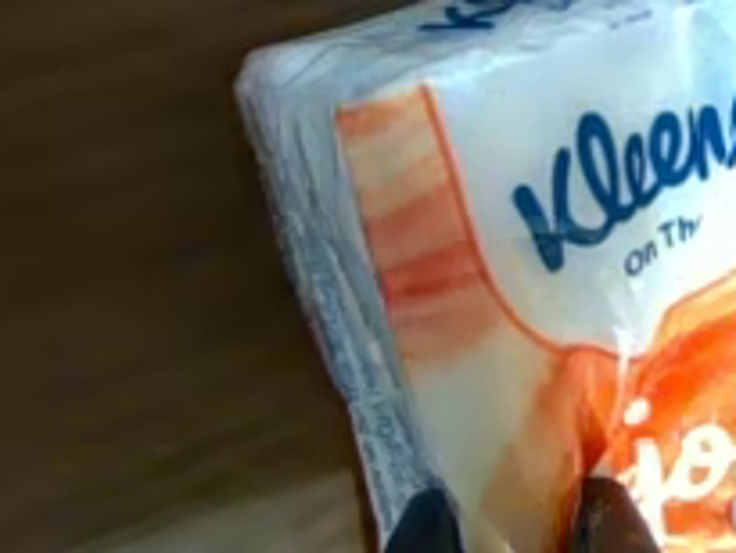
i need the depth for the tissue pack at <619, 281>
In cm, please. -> 8.3 cm.
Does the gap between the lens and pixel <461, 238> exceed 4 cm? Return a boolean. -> True
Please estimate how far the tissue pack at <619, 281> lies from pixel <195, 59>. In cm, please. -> 3.8 cm.
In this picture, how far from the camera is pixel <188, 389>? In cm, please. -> 10.0 cm.
